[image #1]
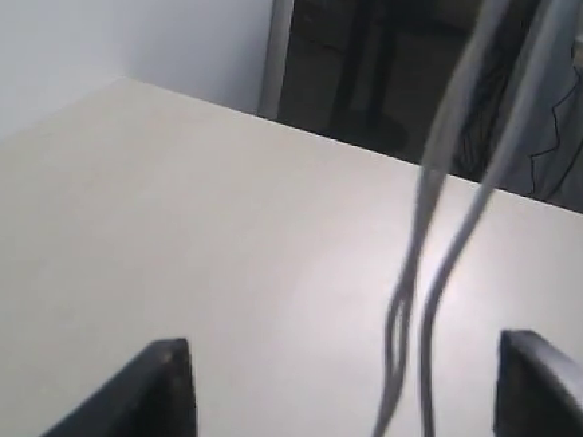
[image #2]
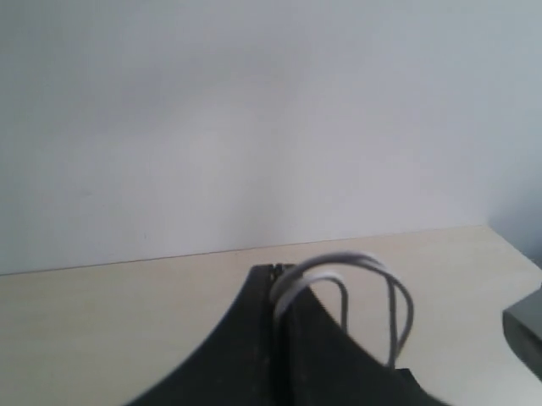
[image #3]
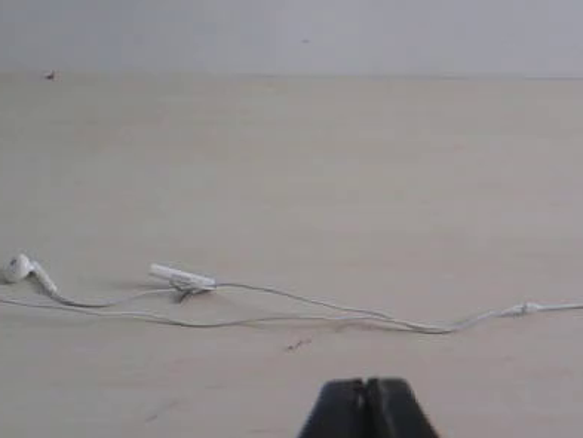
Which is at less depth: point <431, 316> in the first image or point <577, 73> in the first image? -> Point <431, 316> in the first image.
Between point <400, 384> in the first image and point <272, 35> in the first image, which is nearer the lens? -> Point <400, 384> in the first image.
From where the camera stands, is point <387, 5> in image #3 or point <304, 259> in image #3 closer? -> Point <304, 259> in image #3.
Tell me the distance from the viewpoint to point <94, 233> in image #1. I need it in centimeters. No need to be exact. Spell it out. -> Fifty-eight centimetres.
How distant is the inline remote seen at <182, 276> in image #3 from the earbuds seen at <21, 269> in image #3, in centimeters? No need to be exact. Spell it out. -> Nine centimetres.
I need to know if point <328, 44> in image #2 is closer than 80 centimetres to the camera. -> Yep.
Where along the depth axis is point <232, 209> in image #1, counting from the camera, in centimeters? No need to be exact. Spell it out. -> Sixty-five centimetres.
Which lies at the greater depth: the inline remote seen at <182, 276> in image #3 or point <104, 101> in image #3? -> Point <104, 101> in image #3.
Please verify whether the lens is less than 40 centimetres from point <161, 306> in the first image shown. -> Nope.
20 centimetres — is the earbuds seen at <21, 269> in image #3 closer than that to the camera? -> Nope.
